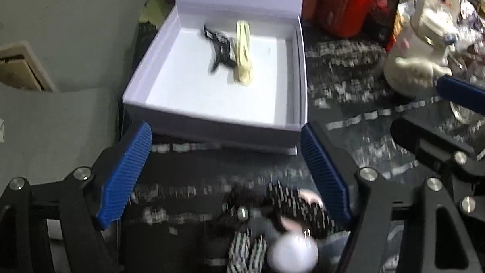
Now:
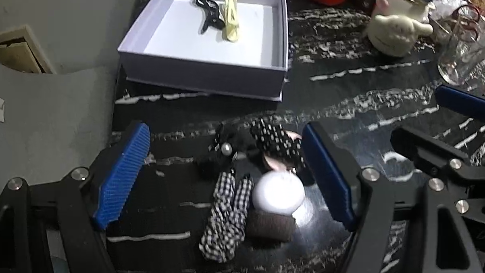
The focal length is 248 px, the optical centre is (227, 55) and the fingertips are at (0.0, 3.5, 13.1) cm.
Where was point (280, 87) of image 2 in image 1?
[295, 142]
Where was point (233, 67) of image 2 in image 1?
[246, 127]
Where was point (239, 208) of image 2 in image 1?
[255, 266]
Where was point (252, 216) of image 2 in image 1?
out of view
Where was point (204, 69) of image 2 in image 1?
[215, 125]
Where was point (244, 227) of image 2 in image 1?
out of view
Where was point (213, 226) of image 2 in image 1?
out of view
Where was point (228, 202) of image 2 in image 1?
[243, 261]
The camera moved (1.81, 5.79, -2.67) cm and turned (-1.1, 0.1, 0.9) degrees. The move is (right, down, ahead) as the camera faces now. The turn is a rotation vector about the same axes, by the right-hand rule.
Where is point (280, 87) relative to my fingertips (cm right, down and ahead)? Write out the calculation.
In image 1: (295, 142)
Lens distortion: too large to triangulate
Depth by eye: about 30.8 cm
Right of the camera: about 6.7 cm
Down from the camera: about 4.1 cm
From the fingertips = (right, down, depth) - fingertips = (6.7, 4.1, 30.8) - (0.0, 3.5, 13.1) = (6.7, 0.6, 17.7) cm
Between the fingers? no
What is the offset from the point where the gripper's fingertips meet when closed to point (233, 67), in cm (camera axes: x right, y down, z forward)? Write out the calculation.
In image 1: (246, 127)
Lens distortion: small
With the camera's turn undone = (246, 127) rotated by (1.1, -0.1, -0.9) degrees = (247, 122)
Parallax in y = 122 - 67 = 55 px
Pixels from centre = 122 - 55 = 67 px
Depth = (focal length * move down - pixels from centre * move ahead) / parallax = (248 * 5.79 - 67 * (-2.67)) / 55 = (1435.92 - (-178.89)) / 55 = 1614.81 / 55 = 29.4 cm
Right of the camera = (x - centre x) * depth / focal length = (233 - 227) * 29.4 / 248 = 0.7 cm
Down from the camera = (y - centre y) * depth / focal length = (67 - 55) * 29.4 / 248 = 1.4 cm
From the fingertips = (right, down, depth) - fingertips = (0.7, 1.4, 29.4) - (0.0, 3.5, 13.1) = (0.7, -2.1, 16.3) cm
Between the fingers? no
